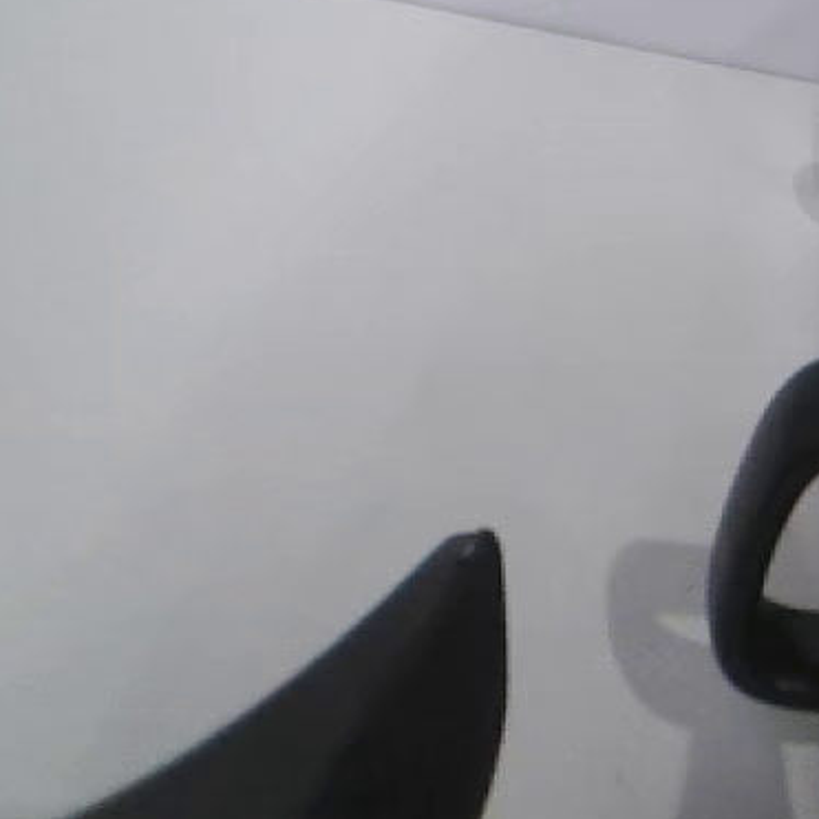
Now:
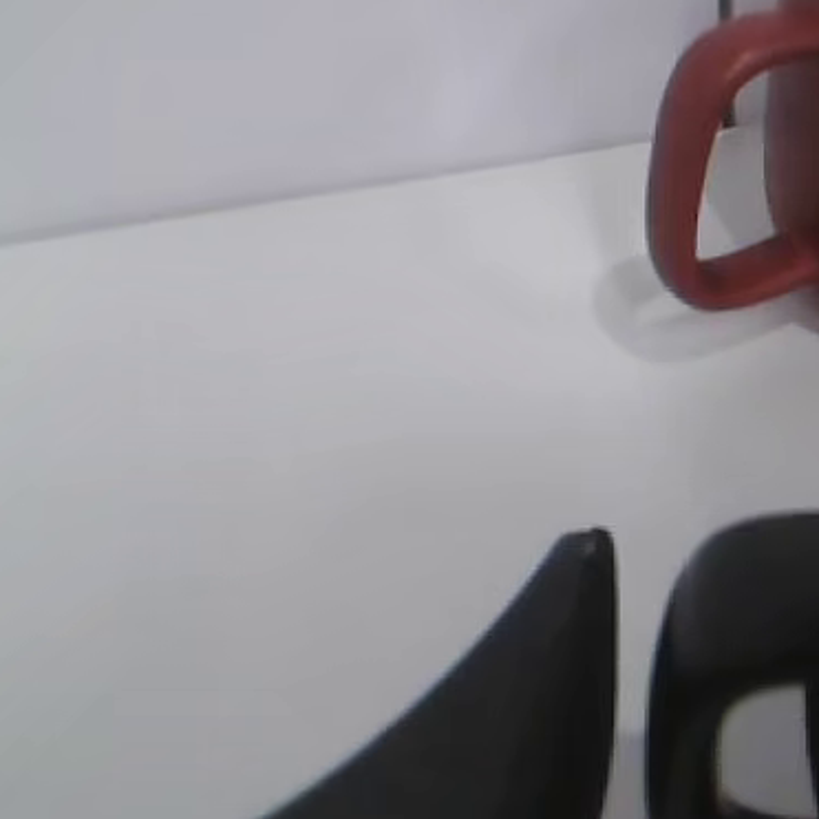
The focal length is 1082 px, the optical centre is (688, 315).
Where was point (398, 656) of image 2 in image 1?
[598, 319]
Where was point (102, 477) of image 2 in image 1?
[440, 164]
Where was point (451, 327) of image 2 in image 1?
[689, 160]
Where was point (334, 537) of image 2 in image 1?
[576, 247]
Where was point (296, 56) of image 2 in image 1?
out of view
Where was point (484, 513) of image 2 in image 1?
[676, 269]
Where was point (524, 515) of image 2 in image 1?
[702, 279]
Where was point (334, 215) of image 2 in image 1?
[629, 66]
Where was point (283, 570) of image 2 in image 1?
[540, 252]
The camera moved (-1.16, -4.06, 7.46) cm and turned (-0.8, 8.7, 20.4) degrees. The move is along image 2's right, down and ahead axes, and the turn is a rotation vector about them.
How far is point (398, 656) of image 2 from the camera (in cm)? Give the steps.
In image 1: (598, 319)
Lens distortion: small
Corrected for the turn = (598, 319) rotated by (0.8, -8.7, -20.4) degrees = (437, 365)
Disparity in y = 365 - 656 = -291 px
Pixels from centre = 365 - 315 = 50 px
Depth = (focal length × move down - pixels from centre × move ahead) / disparity = (1082 × (-4.06) - 50 × 7.46) / (-291) = (-4392.92 - 373) / (-291) = -4765.92 / (-291) = 16.4 cm
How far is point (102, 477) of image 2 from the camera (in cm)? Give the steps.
In image 1: (440, 164)
Lens distortion: small
Corrected for the turn = (440, 164) rotated by (0.8, -8.7, -20.4) degrees = (220, 272)
Disparity in y = 272 - 477 = -205 px
Pixels from centre = 272 - 315 = -43 px
Depth = (focal length × move down - pixels from centre × move ahead) / disparity = (1082 × (-4.06) - (-43) × 7.46) / (-205) = (-4392.92 - (-320.78)) / (-205) = -4072.14 / (-205) = 19.9 cm
